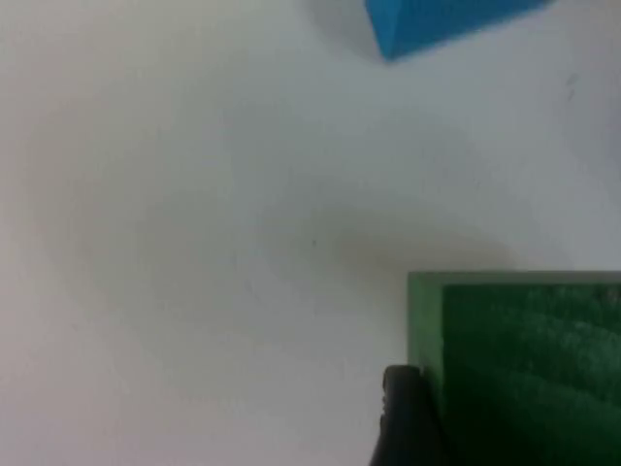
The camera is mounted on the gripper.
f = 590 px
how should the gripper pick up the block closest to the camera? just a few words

grip opposite sides, squeeze gently

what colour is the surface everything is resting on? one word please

white

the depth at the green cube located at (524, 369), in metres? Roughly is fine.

0.09 m

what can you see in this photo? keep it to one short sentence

a green block, part of a blue block, a pale surface and a dark gripper finger tip.

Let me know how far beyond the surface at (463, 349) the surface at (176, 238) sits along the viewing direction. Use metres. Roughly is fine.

0.09 m

